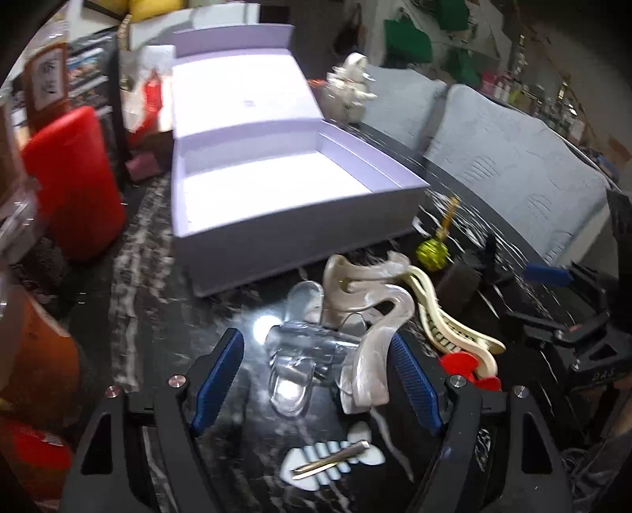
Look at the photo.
camera-to-small white fishbone clip at <331, 462> distance:
10cm
nearest to cam (pixel <332, 75>|the red clip at <469, 371>):
the red clip at <469, 371>
distance from camera to pixel <316, 434>:
11cm
distance camera to pixel <214, 209>:
24cm
direct distance the small white fishbone clip at <331, 462>–the red clip at <469, 371>:
9cm
depth to pixel <260, 111>:
29cm
pixel <477, 143> depth from viewpoint:
40cm
